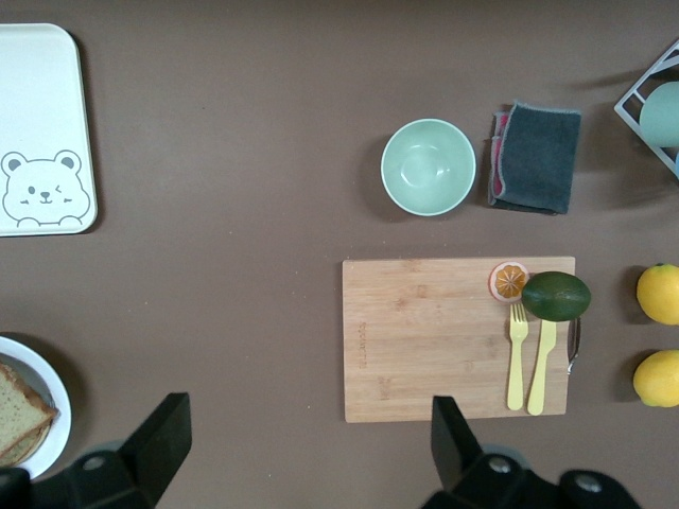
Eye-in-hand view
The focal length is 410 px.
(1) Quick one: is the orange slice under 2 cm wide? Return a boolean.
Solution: false
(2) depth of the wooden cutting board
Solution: It's 58 cm away.
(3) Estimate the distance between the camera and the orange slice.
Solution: Looks like 57 cm.
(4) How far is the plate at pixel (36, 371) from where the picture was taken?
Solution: The plate at pixel (36, 371) sits about 56 cm away.
